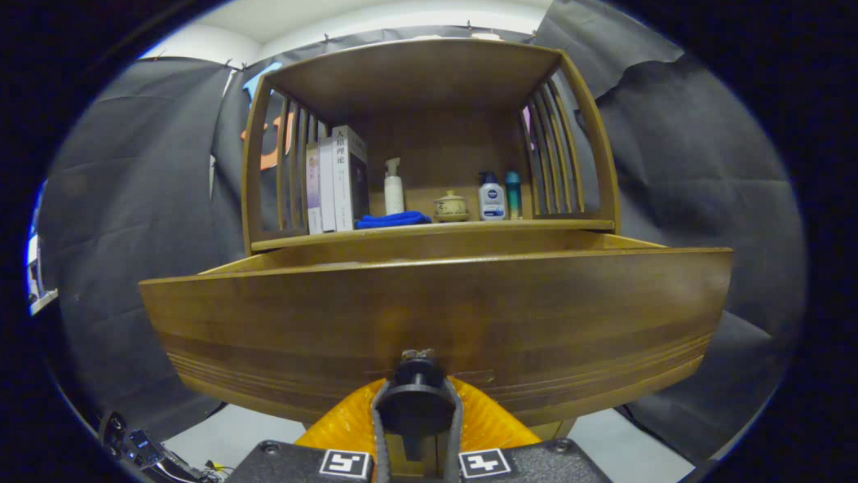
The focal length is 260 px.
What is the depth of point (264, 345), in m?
0.154
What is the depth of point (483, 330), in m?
0.144
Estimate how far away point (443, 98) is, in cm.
49.2
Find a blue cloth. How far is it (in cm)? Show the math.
Location: (411, 217)
Edges: (356, 222), (427, 216)
Size in the image = √((427 - 356)² + (222 - 216)²) = 71 px
Actual size ≈ 14.4 cm
Distance = focal length × actual size / size in the image = 260 × 14.4 / 71 = 52.7 cm
